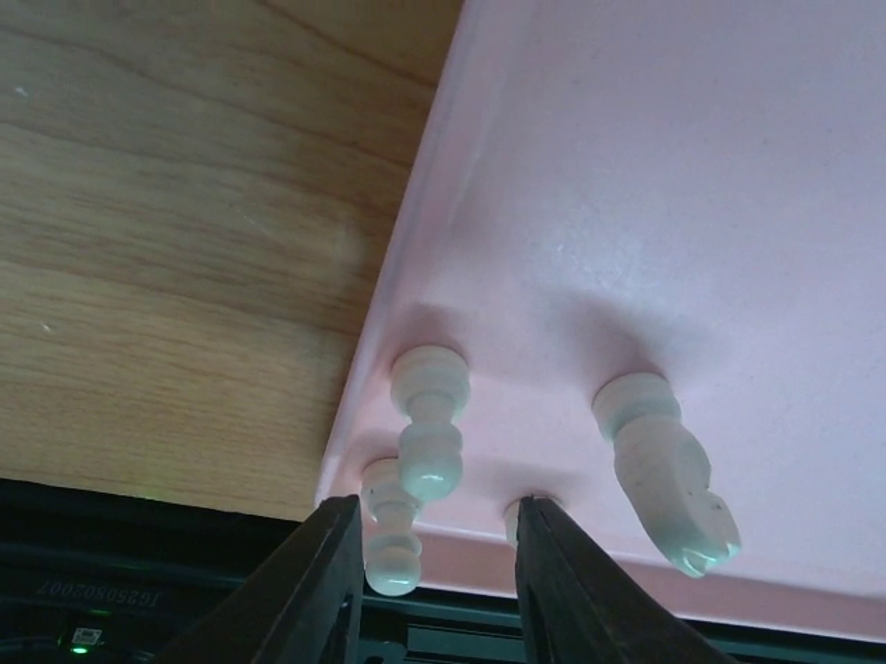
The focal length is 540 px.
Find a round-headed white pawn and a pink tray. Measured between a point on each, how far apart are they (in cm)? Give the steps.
Round-headed white pawn: at (429, 376), depth: about 10.2 cm
Pink tray: at (647, 186), depth: about 8.7 cm
Gap across the image: about 4.8 cm
Depth gap = 10.2 - 8.7 = 1.5 cm
Distance = sqrt(gap across the image^2 + depth gap^2) = sqrt(4.8^2 + 1.5^2) = 5.0 cm
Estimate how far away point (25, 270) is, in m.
0.095
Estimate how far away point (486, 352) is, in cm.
10.8
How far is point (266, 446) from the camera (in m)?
0.126
